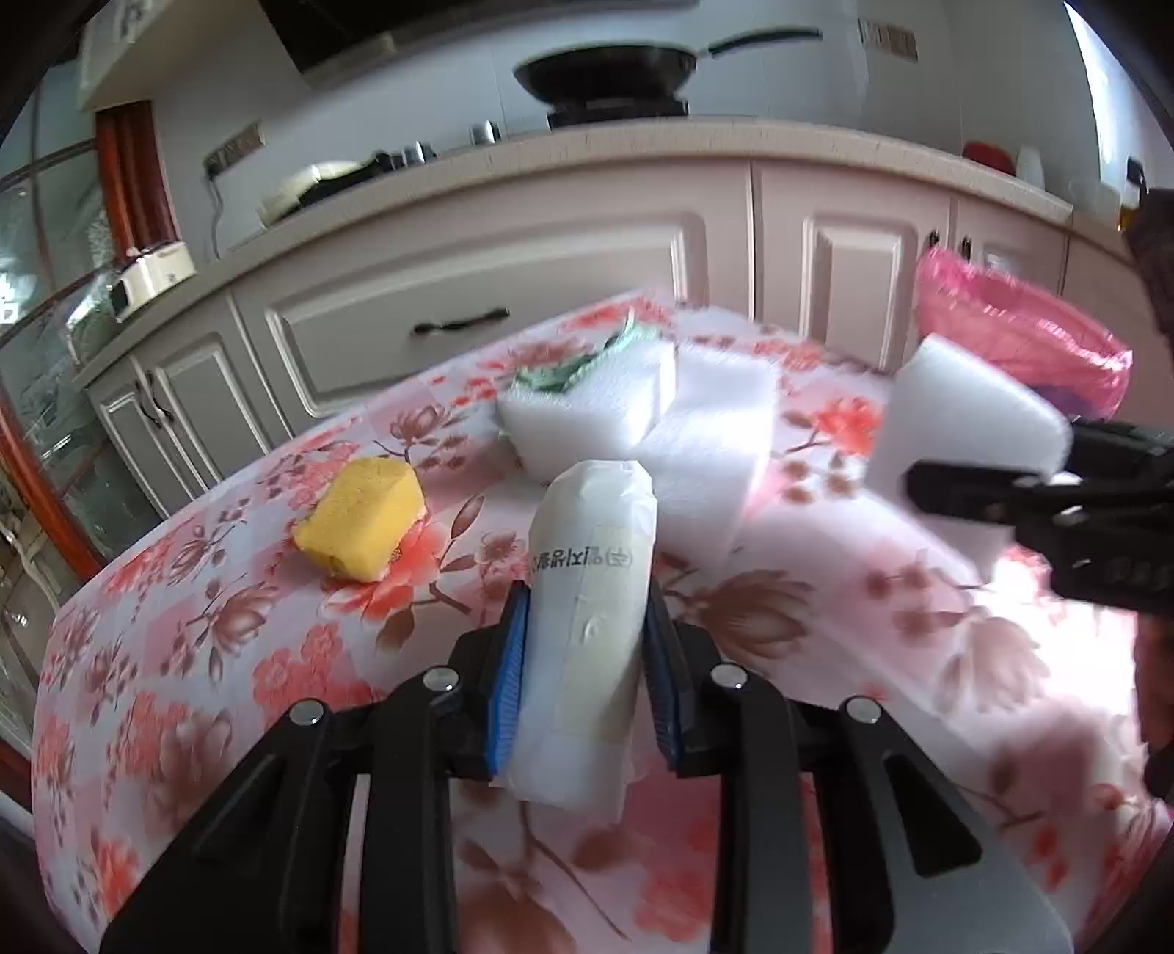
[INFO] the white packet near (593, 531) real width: 26 mm
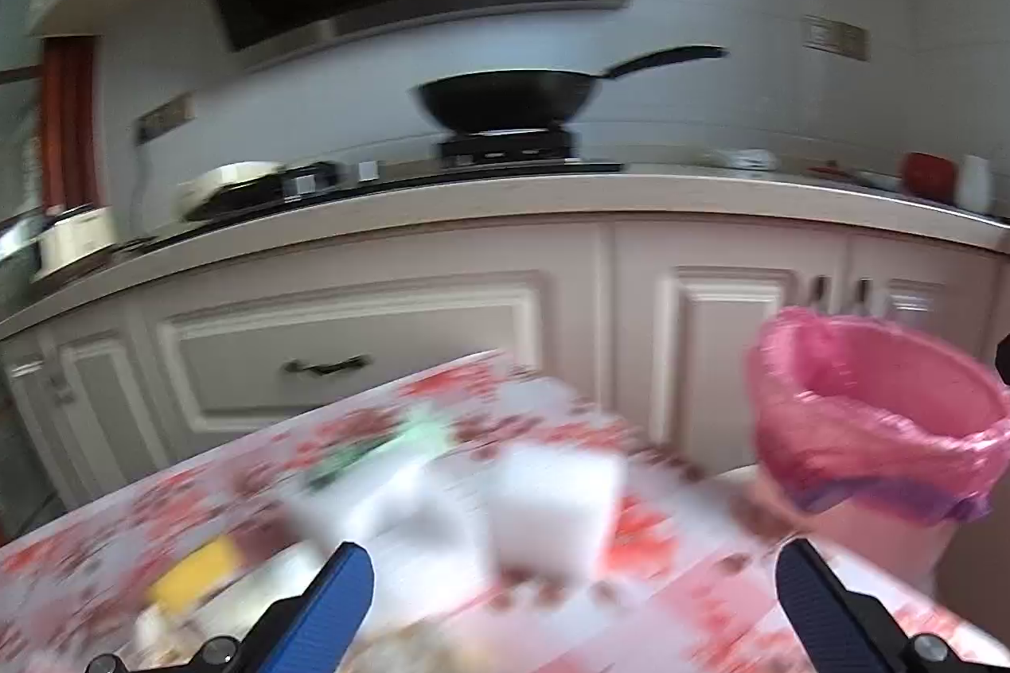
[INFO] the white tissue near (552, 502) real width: 69 mm
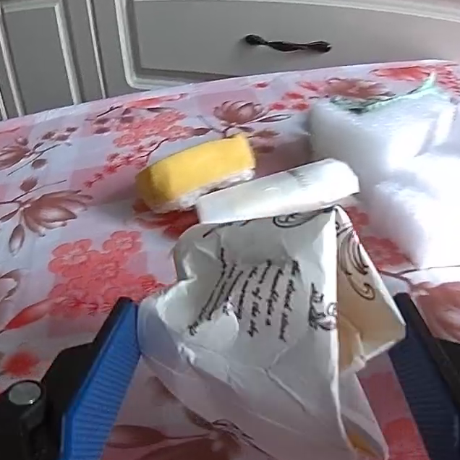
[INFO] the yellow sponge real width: 27 mm
